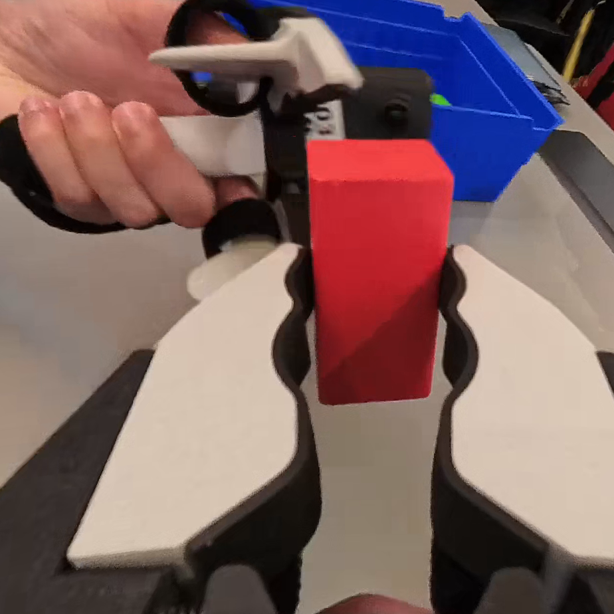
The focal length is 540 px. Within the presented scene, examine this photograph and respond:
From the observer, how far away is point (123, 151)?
217 millimetres

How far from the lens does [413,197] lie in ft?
0.36

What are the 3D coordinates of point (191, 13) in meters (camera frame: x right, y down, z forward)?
(-0.041, -0.109, 0.204)

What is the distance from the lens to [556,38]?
120.6 centimetres

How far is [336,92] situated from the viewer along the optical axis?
0.498 feet

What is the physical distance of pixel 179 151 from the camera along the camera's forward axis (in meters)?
0.22

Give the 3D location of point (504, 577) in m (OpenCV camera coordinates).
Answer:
(0.022, 0.030, 0.058)

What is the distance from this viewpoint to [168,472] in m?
0.07

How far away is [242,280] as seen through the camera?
113 mm

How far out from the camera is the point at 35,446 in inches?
11.38

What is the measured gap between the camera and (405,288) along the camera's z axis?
0.394 feet
